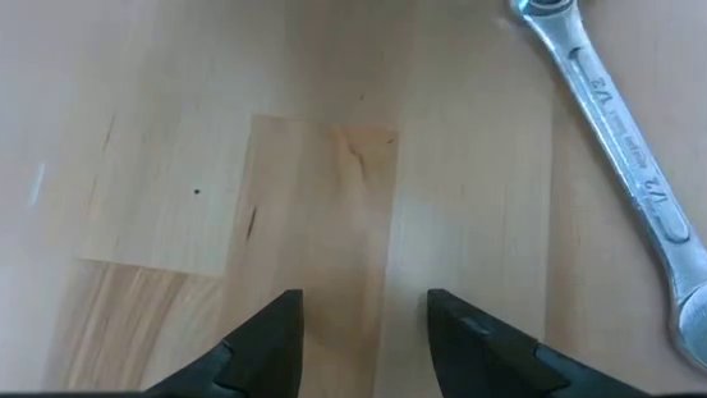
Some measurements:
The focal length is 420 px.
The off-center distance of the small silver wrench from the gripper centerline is 0.09 metres to the right.
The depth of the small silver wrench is 0.11 metres.
